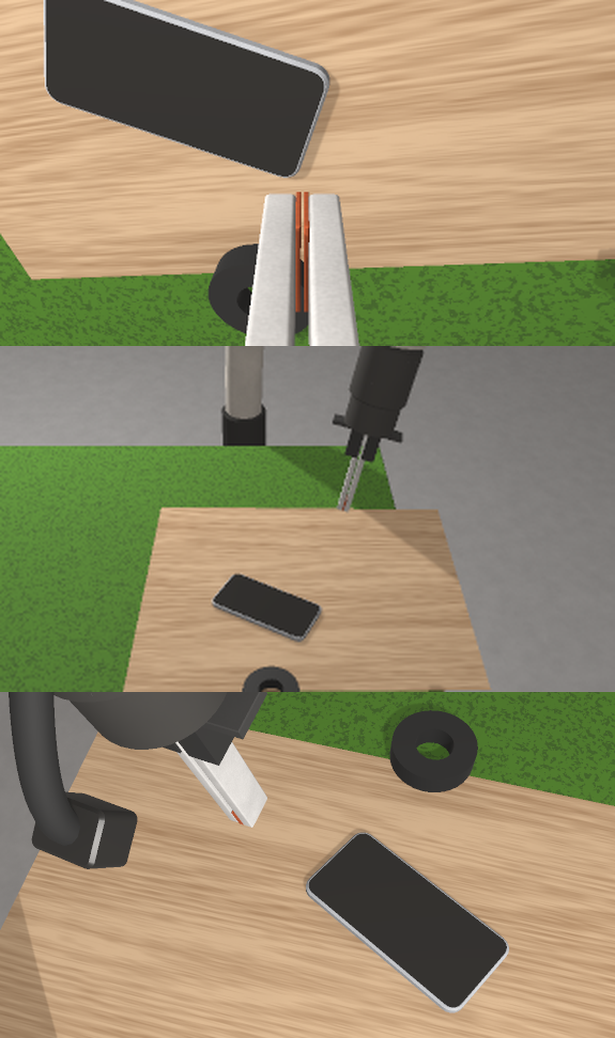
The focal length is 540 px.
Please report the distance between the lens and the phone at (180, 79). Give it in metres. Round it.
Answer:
0.28 m.
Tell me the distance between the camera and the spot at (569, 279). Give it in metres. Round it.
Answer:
0.33 m.
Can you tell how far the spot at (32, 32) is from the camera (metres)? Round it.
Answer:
0.29 m.
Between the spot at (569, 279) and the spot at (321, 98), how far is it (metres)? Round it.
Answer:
0.19 m.
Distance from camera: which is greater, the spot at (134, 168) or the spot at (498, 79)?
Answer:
The spot at (134, 168).
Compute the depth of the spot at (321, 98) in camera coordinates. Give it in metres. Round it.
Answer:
0.27 m.
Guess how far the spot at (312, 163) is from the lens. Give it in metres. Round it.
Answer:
0.31 m.
